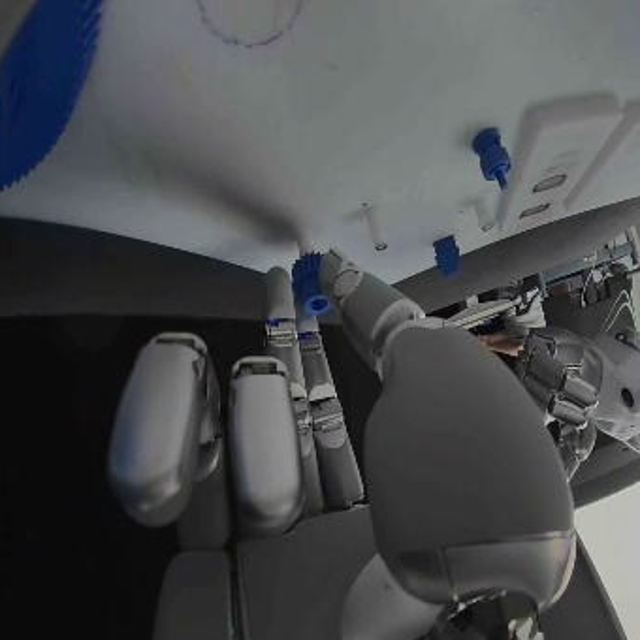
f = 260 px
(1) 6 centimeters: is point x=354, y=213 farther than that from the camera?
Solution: Yes
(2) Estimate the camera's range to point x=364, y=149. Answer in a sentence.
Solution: Point x=364, y=149 sits about 9.2 centimeters away.
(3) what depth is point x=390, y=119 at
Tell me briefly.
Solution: Looks like 8.0 centimeters.
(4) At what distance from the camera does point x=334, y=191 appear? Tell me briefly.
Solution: About 11.2 centimeters from the camera.
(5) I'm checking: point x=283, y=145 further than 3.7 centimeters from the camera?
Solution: Yes
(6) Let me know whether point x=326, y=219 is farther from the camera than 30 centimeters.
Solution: No
